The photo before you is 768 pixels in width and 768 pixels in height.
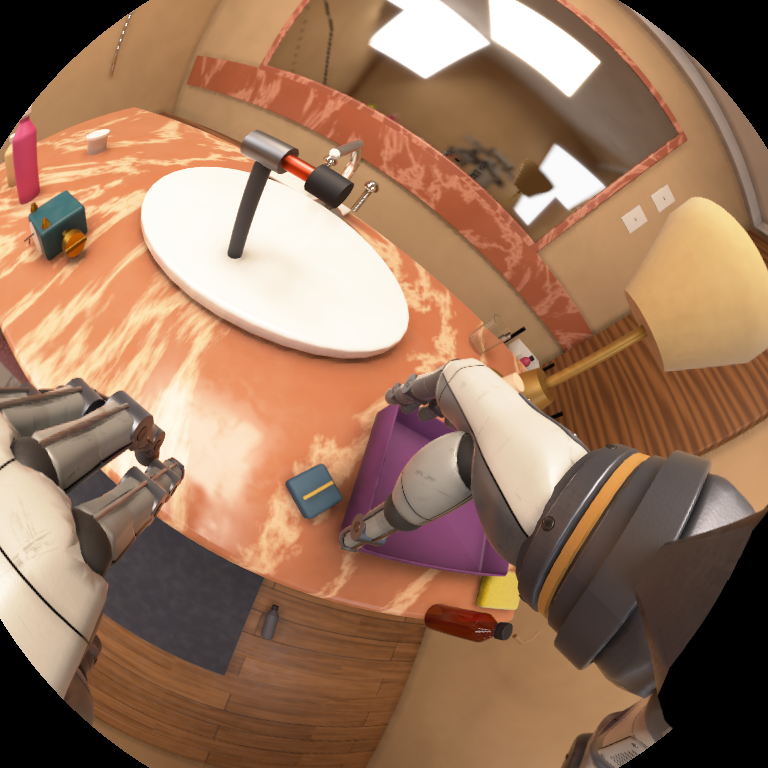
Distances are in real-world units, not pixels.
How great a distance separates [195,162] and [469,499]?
0.815m

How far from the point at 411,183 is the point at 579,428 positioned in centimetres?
141.2

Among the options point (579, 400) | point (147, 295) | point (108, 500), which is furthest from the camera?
point (579, 400)

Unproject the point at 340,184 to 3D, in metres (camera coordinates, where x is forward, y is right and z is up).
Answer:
(0.217, -0.043, 0.198)

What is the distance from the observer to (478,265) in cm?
126.1

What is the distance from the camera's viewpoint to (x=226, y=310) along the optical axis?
0.968ft

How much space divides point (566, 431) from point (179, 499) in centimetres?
31.7

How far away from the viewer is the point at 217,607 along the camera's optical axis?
2.085 ft

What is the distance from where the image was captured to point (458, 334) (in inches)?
24.94

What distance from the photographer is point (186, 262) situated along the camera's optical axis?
274mm

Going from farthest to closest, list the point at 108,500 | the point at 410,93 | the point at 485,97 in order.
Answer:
the point at 410,93 > the point at 485,97 > the point at 108,500

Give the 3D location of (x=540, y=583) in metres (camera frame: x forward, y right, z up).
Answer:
(0.048, 0.040, -0.051)

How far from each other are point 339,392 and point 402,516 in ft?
0.918

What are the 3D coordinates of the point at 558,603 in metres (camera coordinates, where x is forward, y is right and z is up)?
(0.039, 0.041, -0.051)

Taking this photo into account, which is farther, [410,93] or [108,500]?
[410,93]

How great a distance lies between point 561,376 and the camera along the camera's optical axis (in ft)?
1.539

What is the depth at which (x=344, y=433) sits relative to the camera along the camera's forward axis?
1.161 ft

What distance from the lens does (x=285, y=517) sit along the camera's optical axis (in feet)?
0.867

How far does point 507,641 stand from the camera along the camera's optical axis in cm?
68.6

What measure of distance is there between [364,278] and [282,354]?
0.216m

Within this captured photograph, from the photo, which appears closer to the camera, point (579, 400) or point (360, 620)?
point (360, 620)

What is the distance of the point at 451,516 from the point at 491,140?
1355 millimetres

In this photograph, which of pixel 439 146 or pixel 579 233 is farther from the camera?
pixel 579 233
